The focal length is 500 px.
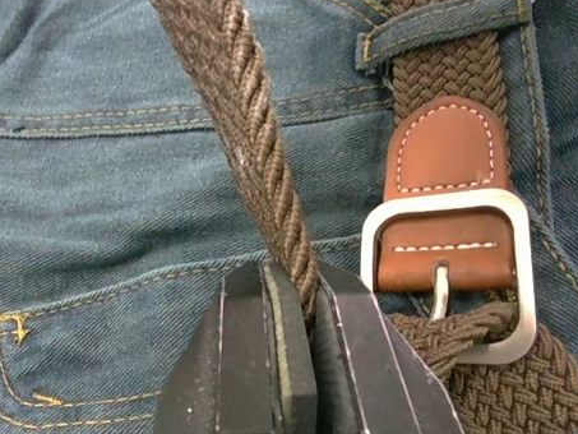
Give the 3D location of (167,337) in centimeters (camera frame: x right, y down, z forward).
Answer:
(-3.4, 3.3, 13.6)

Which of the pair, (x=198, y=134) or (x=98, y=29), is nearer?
(x=198, y=134)

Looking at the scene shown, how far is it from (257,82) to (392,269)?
67 mm

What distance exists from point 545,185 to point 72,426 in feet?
0.457

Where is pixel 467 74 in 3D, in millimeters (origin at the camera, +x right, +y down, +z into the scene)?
(50, -40, 147)

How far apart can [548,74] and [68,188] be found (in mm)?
156

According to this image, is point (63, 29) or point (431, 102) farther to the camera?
point (63, 29)

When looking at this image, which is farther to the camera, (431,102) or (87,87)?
(87,87)

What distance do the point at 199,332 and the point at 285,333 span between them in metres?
0.012

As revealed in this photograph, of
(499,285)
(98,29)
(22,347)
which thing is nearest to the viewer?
(499,285)

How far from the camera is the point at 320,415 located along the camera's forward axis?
6.6cm

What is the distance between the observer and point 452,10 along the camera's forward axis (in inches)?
5.96

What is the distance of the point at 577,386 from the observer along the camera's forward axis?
4.14 inches

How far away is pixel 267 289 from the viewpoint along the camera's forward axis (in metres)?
0.077

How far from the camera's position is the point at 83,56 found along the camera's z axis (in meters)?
0.203

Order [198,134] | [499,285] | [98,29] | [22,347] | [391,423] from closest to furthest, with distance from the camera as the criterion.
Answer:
[391,423] < [499,285] < [22,347] < [198,134] < [98,29]

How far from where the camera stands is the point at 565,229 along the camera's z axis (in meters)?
0.130

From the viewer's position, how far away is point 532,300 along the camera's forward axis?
0.359ft

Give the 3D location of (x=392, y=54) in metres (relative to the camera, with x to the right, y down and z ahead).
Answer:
(0.032, -0.050, 0.161)

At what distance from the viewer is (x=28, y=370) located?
140 millimetres

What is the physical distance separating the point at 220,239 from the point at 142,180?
0.124 ft

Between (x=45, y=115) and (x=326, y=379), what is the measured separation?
16.9cm

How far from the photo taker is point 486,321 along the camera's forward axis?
0.108 m
